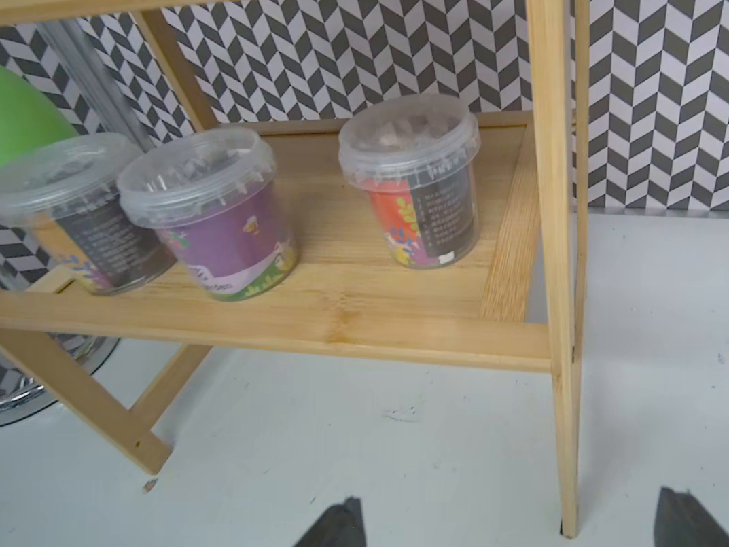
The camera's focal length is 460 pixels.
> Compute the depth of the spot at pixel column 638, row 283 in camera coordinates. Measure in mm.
407
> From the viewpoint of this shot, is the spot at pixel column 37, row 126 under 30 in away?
Yes.
